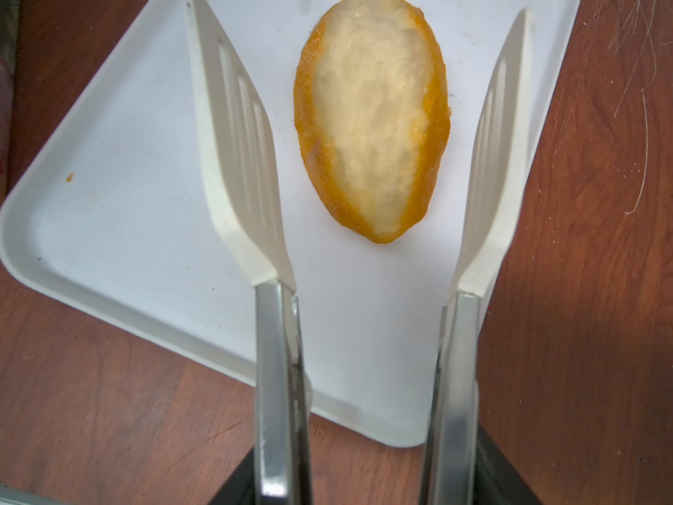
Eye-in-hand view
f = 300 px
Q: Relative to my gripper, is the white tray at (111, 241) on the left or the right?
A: left
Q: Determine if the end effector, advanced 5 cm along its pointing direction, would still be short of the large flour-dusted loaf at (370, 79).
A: Yep.
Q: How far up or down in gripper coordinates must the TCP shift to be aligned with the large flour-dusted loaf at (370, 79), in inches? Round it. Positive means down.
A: -4
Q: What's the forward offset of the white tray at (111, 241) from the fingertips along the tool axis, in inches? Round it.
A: 4
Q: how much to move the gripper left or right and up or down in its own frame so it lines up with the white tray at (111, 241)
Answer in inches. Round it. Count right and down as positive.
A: -6, -1
